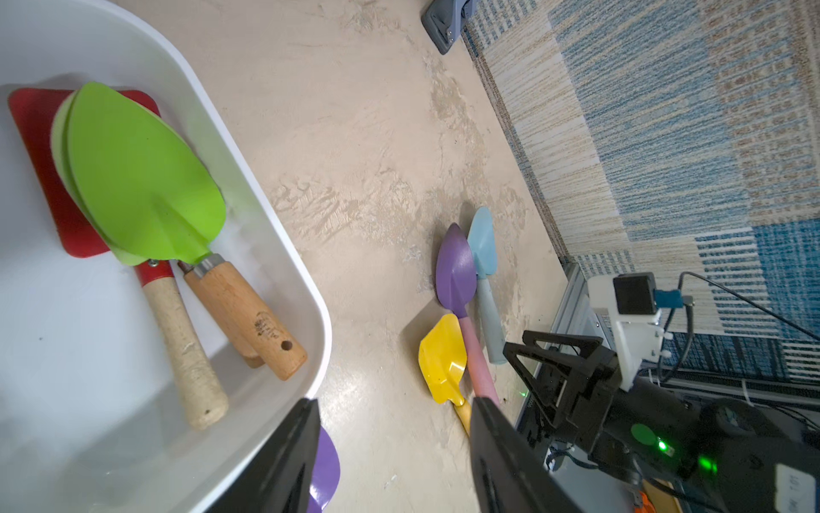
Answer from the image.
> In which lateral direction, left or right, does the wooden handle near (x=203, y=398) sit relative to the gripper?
It's left for the wooden handle near (x=203, y=398).
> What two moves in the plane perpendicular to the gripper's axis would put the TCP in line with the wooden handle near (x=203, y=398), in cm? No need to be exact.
You'd move 11cm to the left and 6cm down.
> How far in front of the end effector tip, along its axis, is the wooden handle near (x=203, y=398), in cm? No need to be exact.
5cm ahead.
